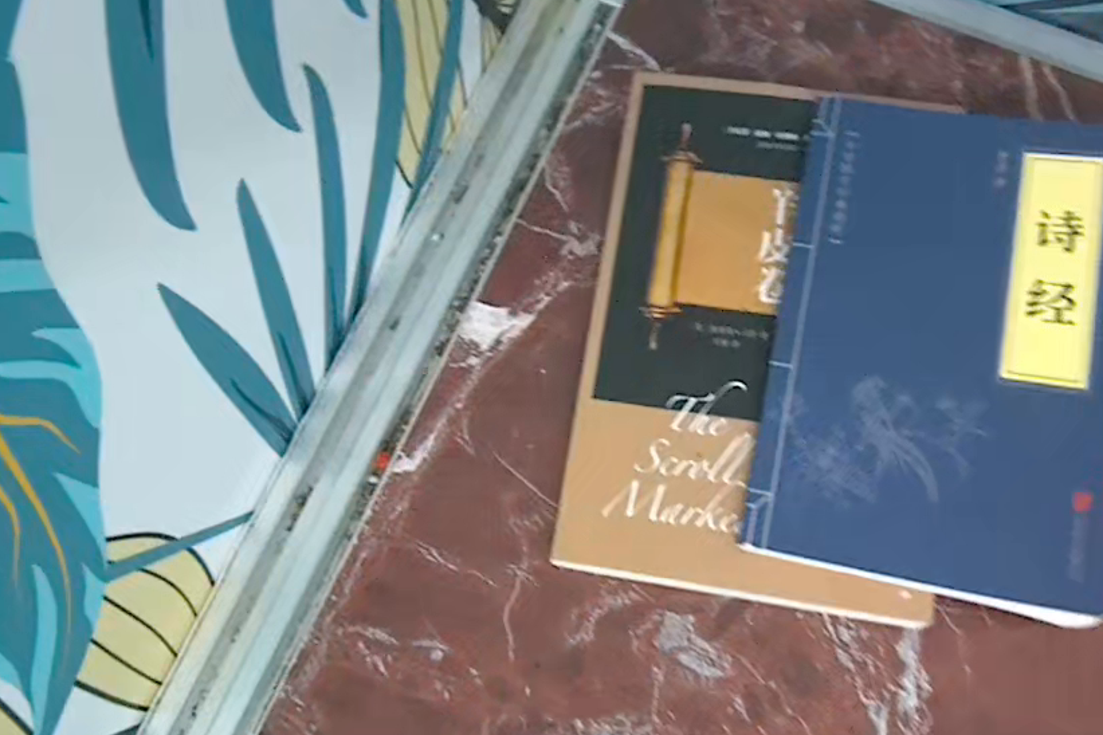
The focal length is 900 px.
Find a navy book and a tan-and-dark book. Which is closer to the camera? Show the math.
Navy book: at (937, 445), depth ~ 34.1 cm
Tan-and-dark book: at (713, 150), depth ~ 39.0 cm
Comparison: 34.1 < 39.0
Closer: navy book
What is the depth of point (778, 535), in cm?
33.8
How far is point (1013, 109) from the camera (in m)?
0.405
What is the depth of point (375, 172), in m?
0.415
